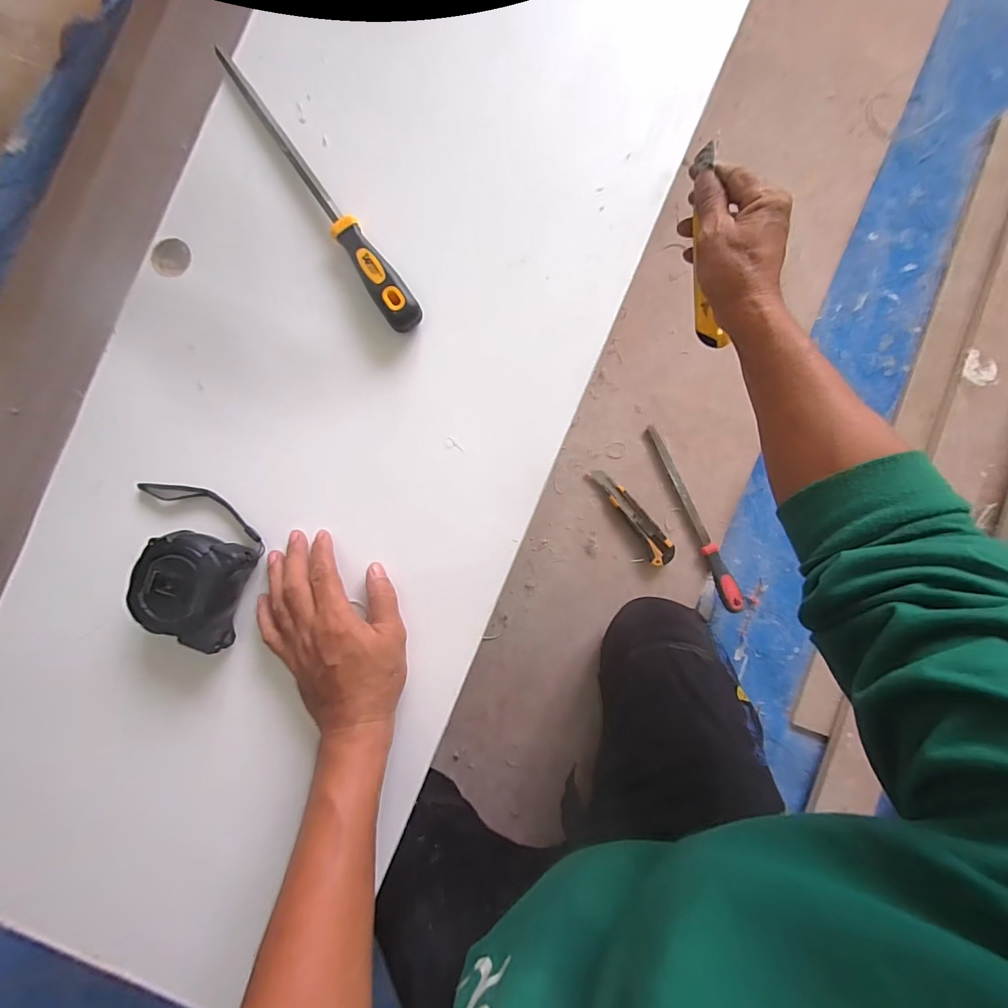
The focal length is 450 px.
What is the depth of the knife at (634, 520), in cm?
66.9
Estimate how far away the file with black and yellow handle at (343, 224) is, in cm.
37.7
